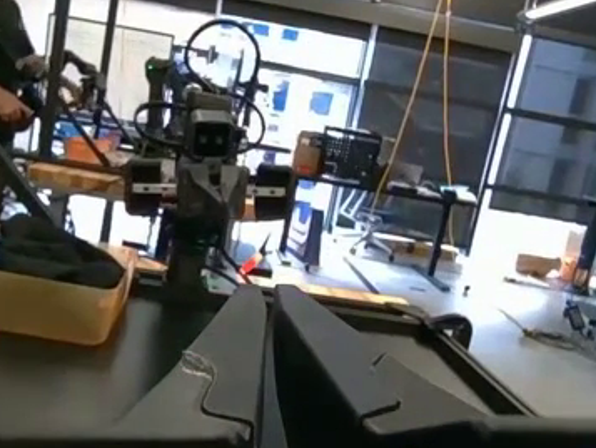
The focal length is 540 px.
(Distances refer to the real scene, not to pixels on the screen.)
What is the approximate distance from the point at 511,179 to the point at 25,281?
481.6 cm

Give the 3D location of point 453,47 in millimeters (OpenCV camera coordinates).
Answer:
(1234, -1429, 4587)

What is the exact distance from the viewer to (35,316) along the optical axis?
54.2 cm

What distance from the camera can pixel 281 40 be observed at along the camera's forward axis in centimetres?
440.4

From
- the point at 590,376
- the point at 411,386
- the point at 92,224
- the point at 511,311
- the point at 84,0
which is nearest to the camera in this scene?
the point at 411,386

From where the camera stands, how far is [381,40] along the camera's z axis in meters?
4.502

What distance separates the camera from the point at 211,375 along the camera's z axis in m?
0.068

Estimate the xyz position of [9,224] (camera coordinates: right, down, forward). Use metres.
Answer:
(-0.354, 0.001, 0.626)

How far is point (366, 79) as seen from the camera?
454.4 centimetres

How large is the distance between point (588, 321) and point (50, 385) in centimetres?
430.5

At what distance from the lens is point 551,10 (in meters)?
4.288

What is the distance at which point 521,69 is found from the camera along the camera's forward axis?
15.395 ft

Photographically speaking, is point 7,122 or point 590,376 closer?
point 7,122

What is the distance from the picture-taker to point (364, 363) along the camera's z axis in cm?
7.4

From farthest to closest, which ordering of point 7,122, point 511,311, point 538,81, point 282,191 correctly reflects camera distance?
1. point 538,81
2. point 511,311
3. point 7,122
4. point 282,191

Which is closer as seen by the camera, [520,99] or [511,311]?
[511,311]

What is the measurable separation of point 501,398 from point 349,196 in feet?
13.242

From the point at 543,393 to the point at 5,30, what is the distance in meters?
2.984

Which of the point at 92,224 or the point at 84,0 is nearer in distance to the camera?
the point at 92,224

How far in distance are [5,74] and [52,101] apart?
19.5 centimetres

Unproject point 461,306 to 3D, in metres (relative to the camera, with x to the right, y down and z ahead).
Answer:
(1.177, 0.606, 4.193)

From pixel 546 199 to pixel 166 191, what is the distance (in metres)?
4.887

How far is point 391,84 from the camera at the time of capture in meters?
4.578
